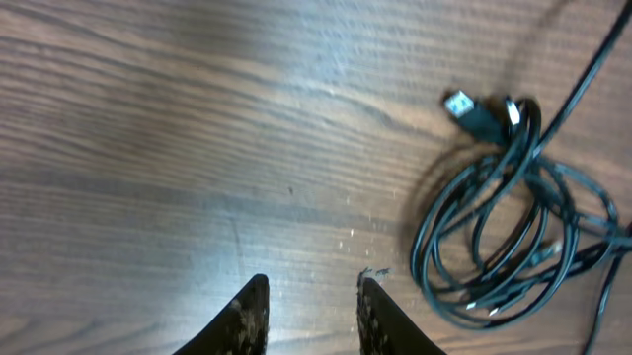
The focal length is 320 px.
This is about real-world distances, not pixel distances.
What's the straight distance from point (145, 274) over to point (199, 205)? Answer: 5.4 cm
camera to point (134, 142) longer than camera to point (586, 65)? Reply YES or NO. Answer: NO
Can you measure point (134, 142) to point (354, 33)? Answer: 12.5 cm
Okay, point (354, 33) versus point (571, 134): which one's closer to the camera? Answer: point (354, 33)
